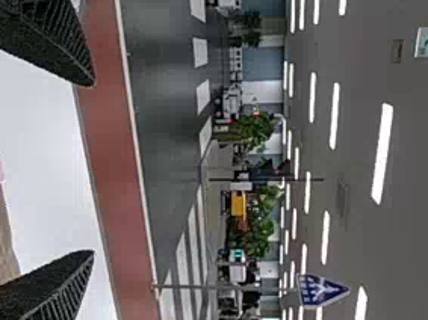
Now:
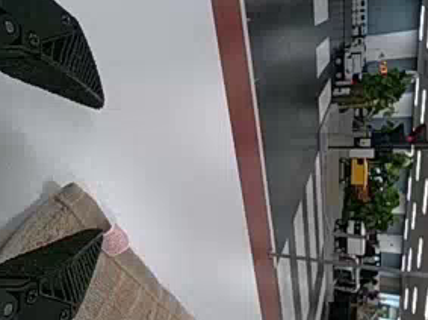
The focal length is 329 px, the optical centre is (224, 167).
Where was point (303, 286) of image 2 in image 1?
[187, 317]
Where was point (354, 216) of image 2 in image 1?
[236, 246]
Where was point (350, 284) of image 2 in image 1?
[233, 311]
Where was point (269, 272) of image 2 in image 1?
[150, 306]
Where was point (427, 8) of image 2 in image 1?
[288, 63]
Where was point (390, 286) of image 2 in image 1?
[271, 310]
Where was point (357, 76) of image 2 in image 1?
[234, 115]
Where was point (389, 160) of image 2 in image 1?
[264, 192]
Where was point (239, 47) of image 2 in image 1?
[118, 79]
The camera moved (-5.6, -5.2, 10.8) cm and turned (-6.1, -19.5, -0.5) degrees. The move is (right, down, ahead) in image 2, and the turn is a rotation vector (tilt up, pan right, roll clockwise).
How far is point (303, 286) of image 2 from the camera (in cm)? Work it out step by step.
Same point in image 1: (187, 317)
Lens distortion: small
Without the rotation = (187, 317) rotated by (6.1, 19.5, 0.5) degrees = (299, 279)
Shift in y = 279 - 286 = -7 px, too small to triangulate
Depth by eye ≈ 523.2 cm
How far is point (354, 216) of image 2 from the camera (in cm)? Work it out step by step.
Same point in image 1: (236, 246)
Lens distortion: small
Without the rotation = (236, 246) rotated by (6.1, 19.5, 0.5) degrees = (352, 214)
Shift in x = 352 - 354 = -2 px, too small to triangulate
Depth by eye ≈ 1011.5 cm
